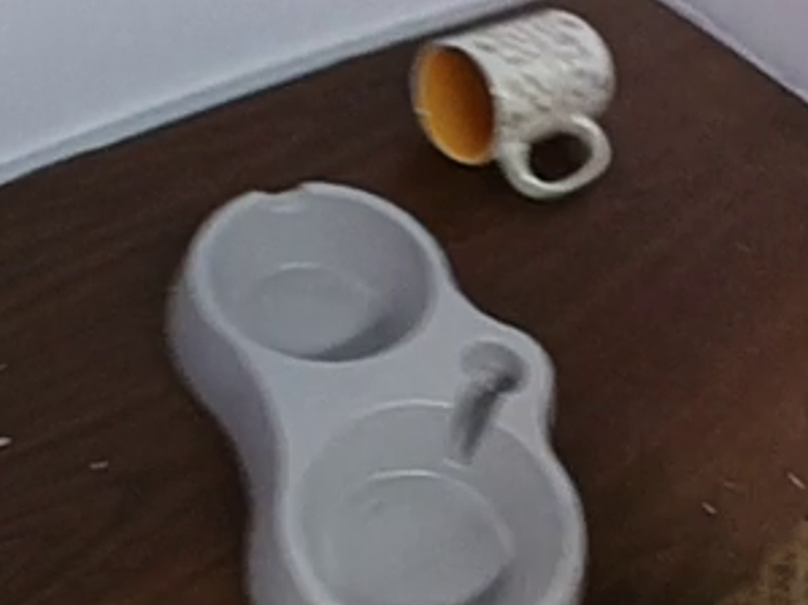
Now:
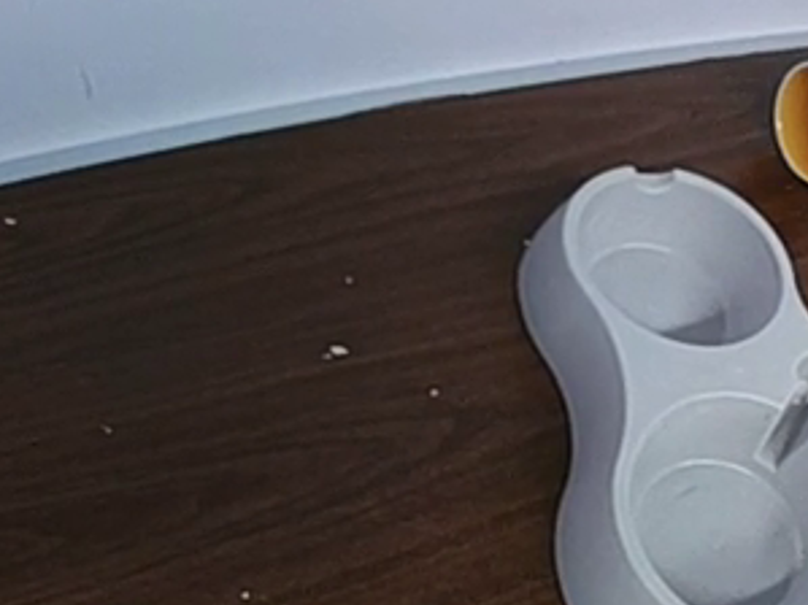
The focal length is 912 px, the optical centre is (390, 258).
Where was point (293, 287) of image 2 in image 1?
out of view
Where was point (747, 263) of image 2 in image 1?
[396, 263]
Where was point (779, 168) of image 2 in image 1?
[430, 153]
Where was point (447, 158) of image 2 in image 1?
[82, 219]
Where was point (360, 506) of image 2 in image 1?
[46, 597]
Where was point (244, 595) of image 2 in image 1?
out of view
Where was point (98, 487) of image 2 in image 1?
out of view
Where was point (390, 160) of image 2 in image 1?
[26, 234]
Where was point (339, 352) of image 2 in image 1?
out of view
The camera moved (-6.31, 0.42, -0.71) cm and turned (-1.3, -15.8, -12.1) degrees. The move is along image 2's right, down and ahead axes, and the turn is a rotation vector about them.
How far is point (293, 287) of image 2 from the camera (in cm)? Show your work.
Same point in image 1: out of view, so can't triangulate
Estimated depth ~ 50.2 cm
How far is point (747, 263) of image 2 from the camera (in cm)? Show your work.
Same point in image 1: (396, 263)
Lens distortion: too large to triangulate
Estimated depth ~ 50.4 cm
